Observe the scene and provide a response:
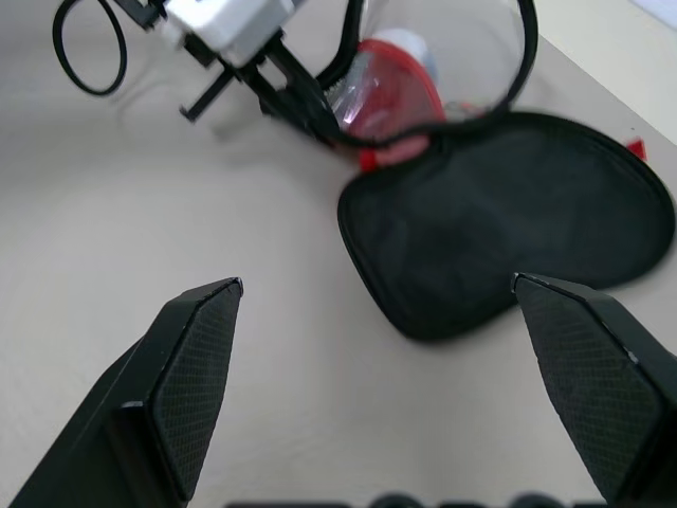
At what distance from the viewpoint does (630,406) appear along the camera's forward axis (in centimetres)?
6.4

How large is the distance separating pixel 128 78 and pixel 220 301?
1.002 ft

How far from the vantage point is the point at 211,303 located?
8.4 cm

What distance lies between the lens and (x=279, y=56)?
24.7 centimetres

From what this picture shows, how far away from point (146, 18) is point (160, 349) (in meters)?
0.233

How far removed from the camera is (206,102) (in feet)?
0.956

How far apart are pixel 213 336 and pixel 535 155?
321 mm

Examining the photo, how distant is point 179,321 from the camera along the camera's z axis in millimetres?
74

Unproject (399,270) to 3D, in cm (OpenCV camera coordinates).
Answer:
(4.1, 1.0, 25.5)

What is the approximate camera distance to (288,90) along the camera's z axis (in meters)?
0.270

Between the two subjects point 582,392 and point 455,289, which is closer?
point 582,392

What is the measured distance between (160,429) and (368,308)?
0.641ft

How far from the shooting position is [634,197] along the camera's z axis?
0.325 m

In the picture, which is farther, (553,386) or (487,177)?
(487,177)

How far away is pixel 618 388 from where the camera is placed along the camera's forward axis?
67 mm

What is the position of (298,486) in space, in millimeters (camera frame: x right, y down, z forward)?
(-15, 107, 190)

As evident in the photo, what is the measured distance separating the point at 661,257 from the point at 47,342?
402 millimetres

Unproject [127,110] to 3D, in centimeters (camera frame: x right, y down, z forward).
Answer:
(-15.2, -10.5, 30.6)

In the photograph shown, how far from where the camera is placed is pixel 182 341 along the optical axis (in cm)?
7.0

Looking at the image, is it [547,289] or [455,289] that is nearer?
[547,289]

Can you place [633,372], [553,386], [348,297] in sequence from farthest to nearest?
[348,297] > [553,386] > [633,372]

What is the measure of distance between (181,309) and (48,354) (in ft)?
0.626

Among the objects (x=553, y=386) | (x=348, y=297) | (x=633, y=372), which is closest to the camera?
(x=633, y=372)
